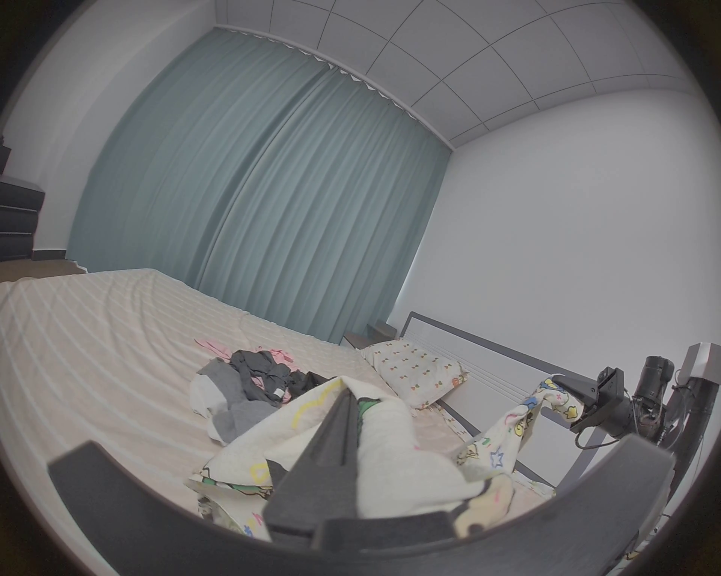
> Is the point at (509, 237) nearer to the point the photo was taken from than the point at (268, 361)? (Y/N)
N
> What's the z-distance of the point at (264, 359) from the camera? A rough figure will do. Reply in plain English.
The point at (264, 359) sits about 0.6 m away.
> What's the depth of the point at (447, 203) in this frame? A rough figure will do. Reply in plain English.
It's about 1.7 m away.
> How far is the point at (331, 212) from where the picture was taken? A rough figure will do. Reply in plain English.
About 1.6 m.
> How long would a straight line from the point at (447, 203) to the point at (509, 237) be? A rough figure will do. Reply in plain English.
That's roughly 0.9 m.
> Estimate how far the point at (255, 146) lies from the point at (303, 311) in the physical scene. A rough figure will do. Reply in plain English.
Just about 1.4 m.
> I'd like the distance from the camera to the point at (303, 311). A rough figure will do. Reply in plain English.
1.6 m or so.
